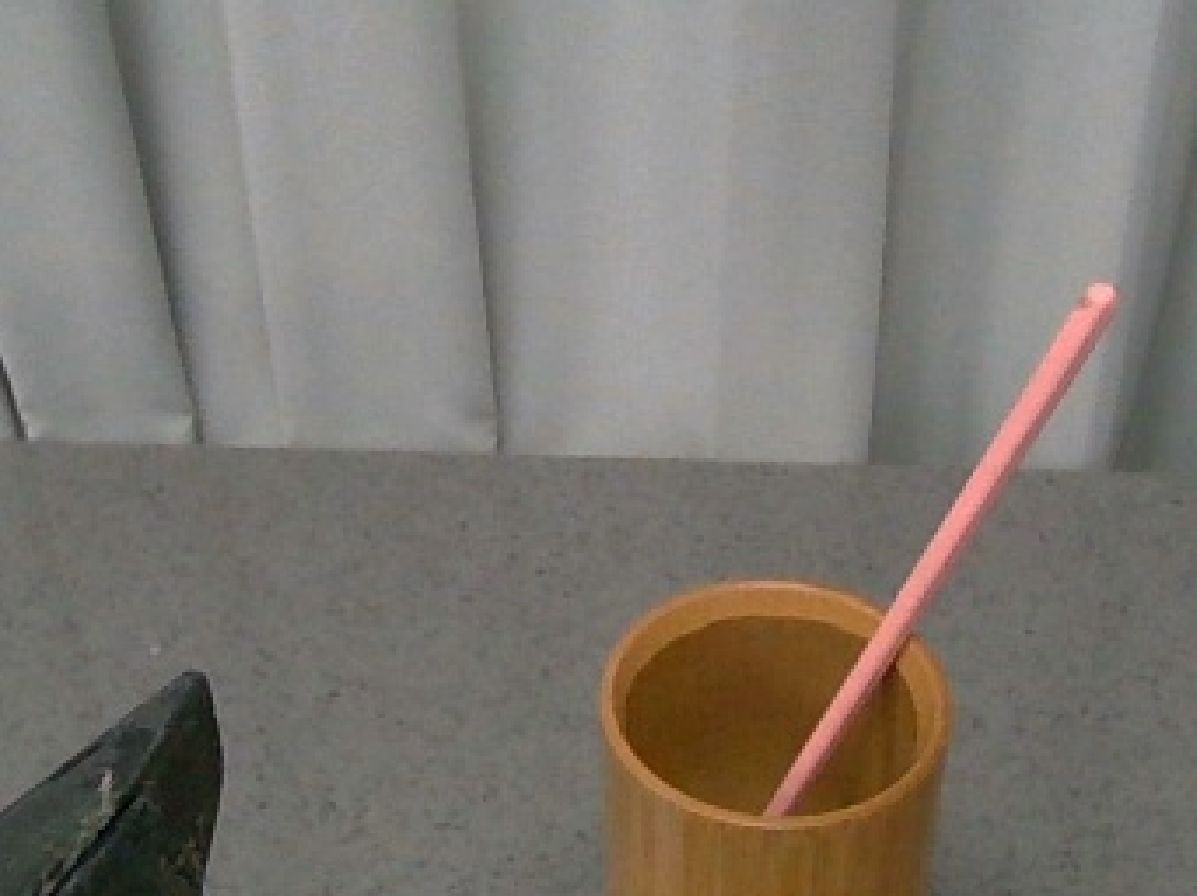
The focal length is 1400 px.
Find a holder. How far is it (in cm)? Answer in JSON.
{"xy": [771, 866], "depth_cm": 29.0}
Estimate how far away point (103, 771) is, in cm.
8.5
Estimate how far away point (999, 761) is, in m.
0.47
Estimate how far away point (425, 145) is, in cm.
55.5
